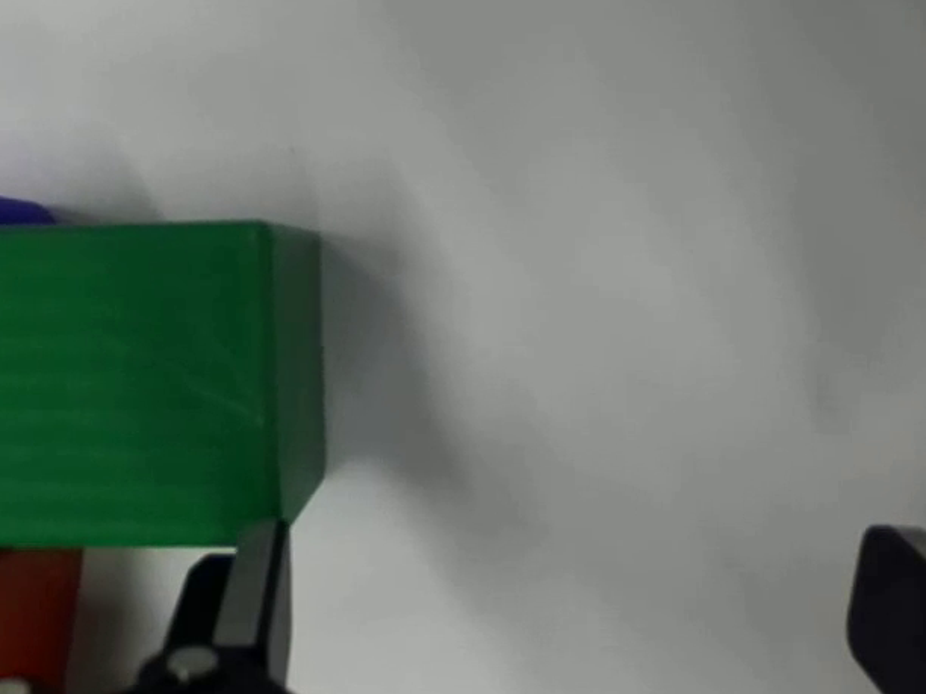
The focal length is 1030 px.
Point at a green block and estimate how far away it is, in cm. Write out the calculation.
Location: (135, 327)
Edges: (135, 225), (141, 544)
Span in pixels = sqrt((141 - 135)^2 + (544 - 225)^2) = 319 px
True span: about 4.9 cm
Distance = focal length * true span / span in pixels = 1030 * 4.9 / 319 = 15.8 cm
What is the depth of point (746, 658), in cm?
20.5
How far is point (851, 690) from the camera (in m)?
0.203
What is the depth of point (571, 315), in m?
0.198
